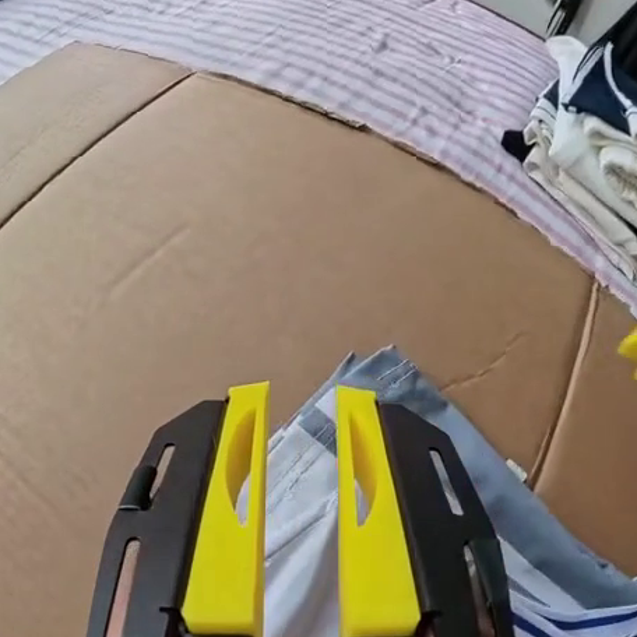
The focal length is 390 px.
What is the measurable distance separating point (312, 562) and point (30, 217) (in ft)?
1.321

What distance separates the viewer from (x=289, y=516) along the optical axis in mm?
223

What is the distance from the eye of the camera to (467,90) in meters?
0.592

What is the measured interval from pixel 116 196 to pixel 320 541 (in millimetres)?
353

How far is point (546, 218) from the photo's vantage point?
1.531ft

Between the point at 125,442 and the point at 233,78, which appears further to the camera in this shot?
the point at 233,78

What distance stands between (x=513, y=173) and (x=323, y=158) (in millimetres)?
273

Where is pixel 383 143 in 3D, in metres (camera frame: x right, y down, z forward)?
(0.075, -0.201, 0.431)

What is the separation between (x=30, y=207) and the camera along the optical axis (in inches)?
13.15

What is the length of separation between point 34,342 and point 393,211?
0.344 meters

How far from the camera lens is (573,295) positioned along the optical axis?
37.9cm

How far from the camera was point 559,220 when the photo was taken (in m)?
0.472

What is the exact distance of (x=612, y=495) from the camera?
287mm

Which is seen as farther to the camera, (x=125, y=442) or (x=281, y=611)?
(x=125, y=442)

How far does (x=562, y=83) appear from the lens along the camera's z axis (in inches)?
20.57

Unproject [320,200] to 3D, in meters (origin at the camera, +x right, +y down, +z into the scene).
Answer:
(0.003, -0.114, 0.374)

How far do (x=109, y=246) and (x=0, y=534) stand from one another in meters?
0.255

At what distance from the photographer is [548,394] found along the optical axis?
1.047 feet

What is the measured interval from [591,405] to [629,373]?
0.276 feet

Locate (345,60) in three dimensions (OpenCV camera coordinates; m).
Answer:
(0.048, -0.413, 0.566)

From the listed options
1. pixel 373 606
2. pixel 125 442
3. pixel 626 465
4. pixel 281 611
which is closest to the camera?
pixel 373 606

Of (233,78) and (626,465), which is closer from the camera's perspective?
(626,465)

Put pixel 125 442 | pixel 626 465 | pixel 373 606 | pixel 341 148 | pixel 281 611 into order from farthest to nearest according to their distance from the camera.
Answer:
pixel 341 148 → pixel 626 465 → pixel 125 442 → pixel 281 611 → pixel 373 606
